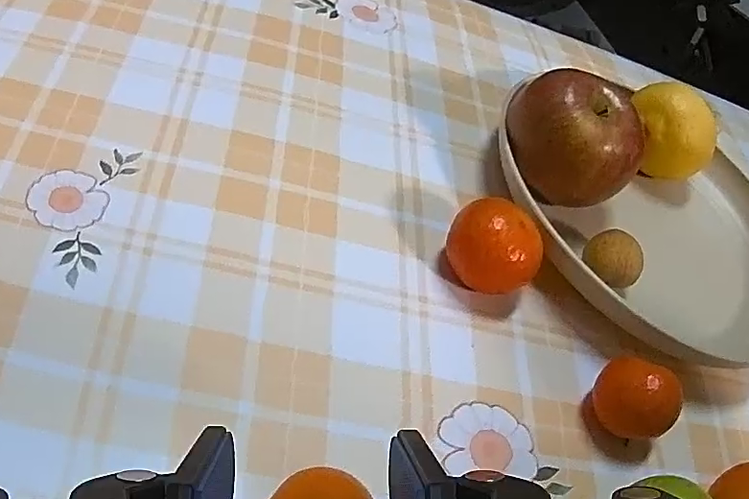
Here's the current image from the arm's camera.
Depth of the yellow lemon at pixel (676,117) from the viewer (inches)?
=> It's 13.4in away.
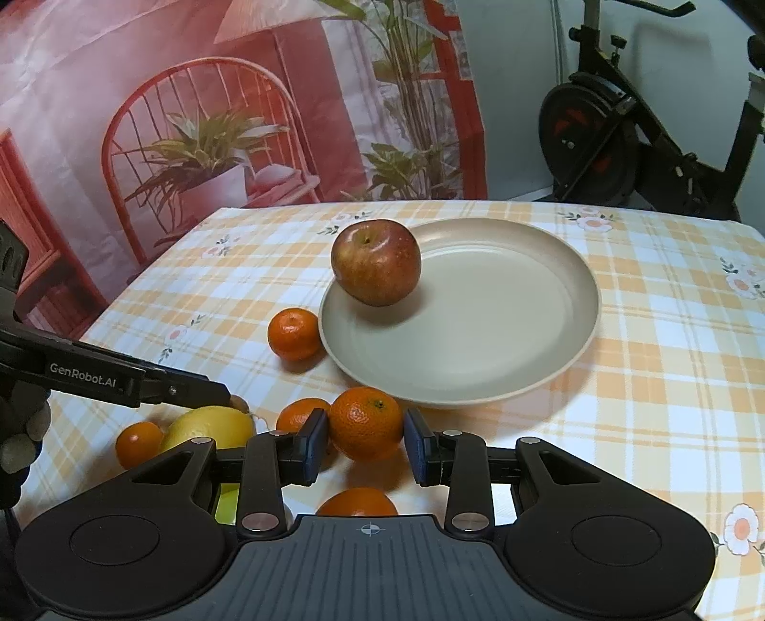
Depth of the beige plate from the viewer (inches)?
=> It's 9.5in away.
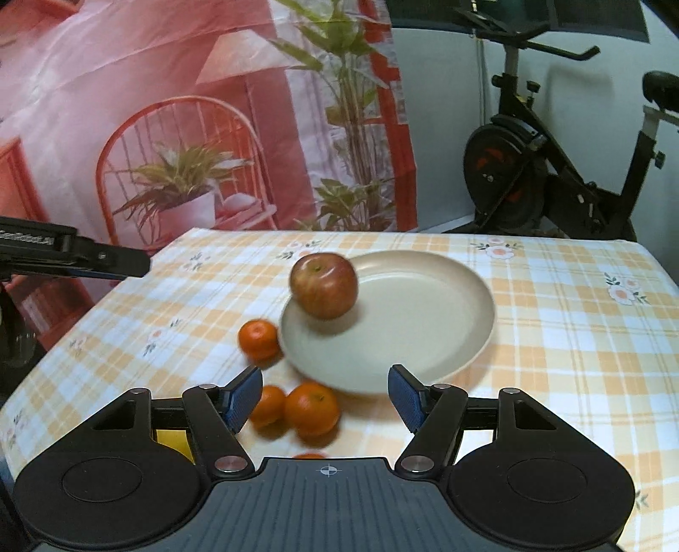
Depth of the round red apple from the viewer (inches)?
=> It's 11.1in away.
